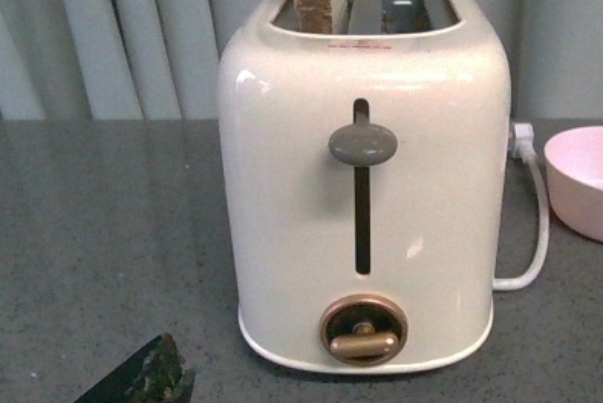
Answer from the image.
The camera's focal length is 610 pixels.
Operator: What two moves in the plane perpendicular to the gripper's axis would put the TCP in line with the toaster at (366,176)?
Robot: Left: 1.0 cm / down: 3.5 cm
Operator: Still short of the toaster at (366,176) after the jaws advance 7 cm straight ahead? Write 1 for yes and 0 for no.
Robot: 1
